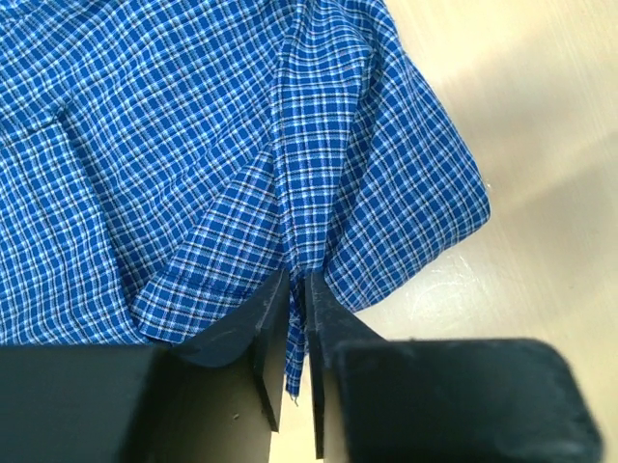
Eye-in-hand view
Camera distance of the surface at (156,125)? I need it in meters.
The surface at (156,125) sits about 0.164 m away.
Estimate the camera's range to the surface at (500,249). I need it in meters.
Around 0.212 m.
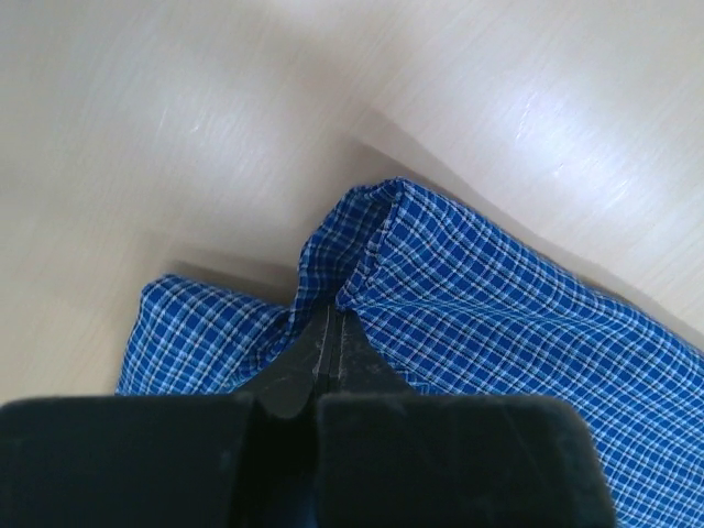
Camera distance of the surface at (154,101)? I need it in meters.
The surface at (154,101) sits about 0.133 m away.
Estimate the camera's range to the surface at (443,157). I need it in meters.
Around 0.143 m.
